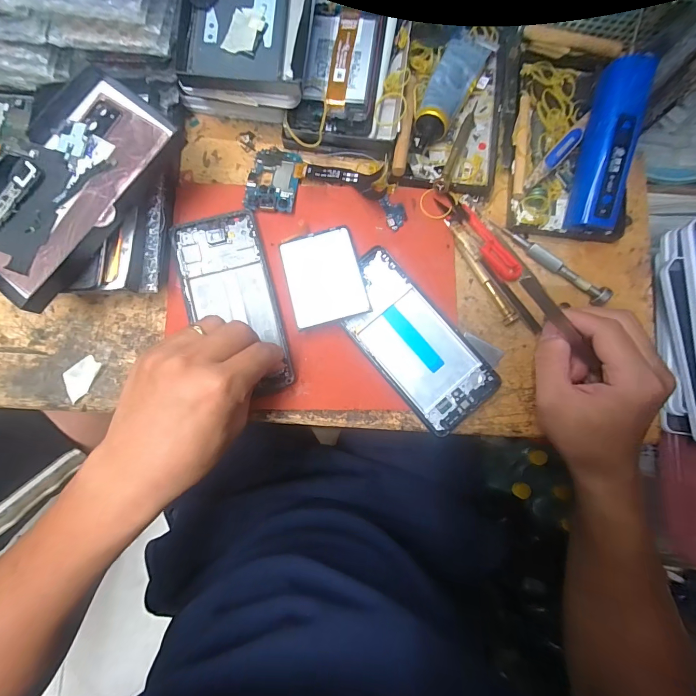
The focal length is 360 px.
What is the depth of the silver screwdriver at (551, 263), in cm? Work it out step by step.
Edge pixels: (490, 225), (610, 300)
True span across the line of sight ≈ 12.5 cm
Apparent span = √((610 - 490)² + (300 - 225)²) = 142 px
Distance from the camera = focal length · true span / apparent span = 360 · 12.5 / 142 = 31.7 cm
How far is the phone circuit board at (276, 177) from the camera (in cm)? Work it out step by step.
Edge pixels: (277, 149), (267, 210)
True span across the line of sight ≈ 5.7 cm
Apparent span = √((277 - 267)² + (210 - 149)²) = 62 px
Distance from the camera = focal length · true span / apparent span = 360 · 5.7 / 62 = 33.1 cm
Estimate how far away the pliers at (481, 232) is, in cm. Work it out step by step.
Edge pixels: (435, 190), (518, 280)
True span across the line of sight ≈ 11.0 cm
Apparent span = √((518 - 435)² + (280 - 190)²) = 122 px
Distance from the camera = focal length · true span / apparent span = 360 · 11.0 / 122 = 32.5 cm
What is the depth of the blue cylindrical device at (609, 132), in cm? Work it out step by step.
Edge pixels: (631, 54), (588, 232)
True span across the line of sight ≈ 15.7 cm
Apparent span = √((631 - 588)² + (232 - 54)²) = 183 px
Distance from the camera = focal length · true span / apparent span = 360 · 15.7 / 183 = 30.9 cm
